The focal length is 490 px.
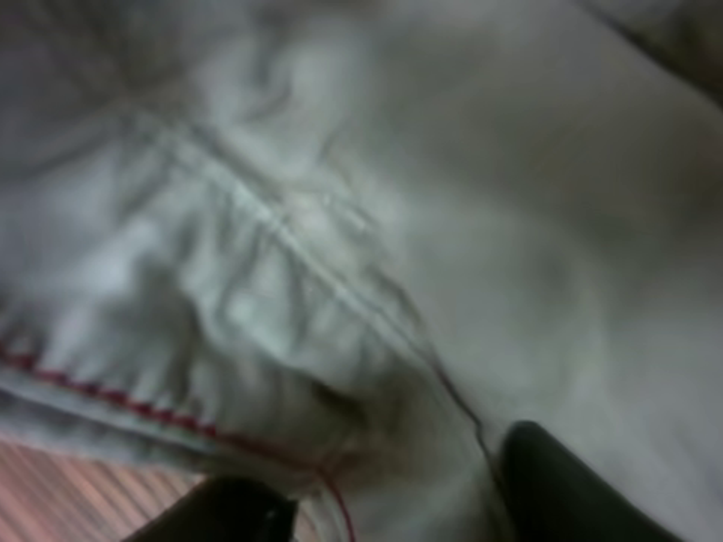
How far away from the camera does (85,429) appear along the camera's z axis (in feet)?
0.39

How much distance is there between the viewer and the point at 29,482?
0.384 ft

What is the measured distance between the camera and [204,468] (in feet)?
0.38

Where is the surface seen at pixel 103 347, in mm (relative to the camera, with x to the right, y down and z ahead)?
(-61, 18, 122)

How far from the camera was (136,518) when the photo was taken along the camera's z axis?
0.375ft

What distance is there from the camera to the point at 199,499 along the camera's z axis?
65 millimetres

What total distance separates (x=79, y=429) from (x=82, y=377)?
12 mm

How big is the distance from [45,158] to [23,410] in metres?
0.07

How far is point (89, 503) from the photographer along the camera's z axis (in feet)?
0.38

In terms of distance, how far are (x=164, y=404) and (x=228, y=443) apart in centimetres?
1.8

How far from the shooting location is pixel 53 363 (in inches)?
4.83

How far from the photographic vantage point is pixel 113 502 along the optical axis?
0.378 feet

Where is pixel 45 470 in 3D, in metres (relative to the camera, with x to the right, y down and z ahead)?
(-0.071, 0.045, 0.117)

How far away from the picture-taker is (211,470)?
0.384 feet

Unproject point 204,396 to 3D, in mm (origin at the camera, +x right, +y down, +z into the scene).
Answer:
(-37, 30, 119)

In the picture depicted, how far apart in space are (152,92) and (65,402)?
0.09 metres
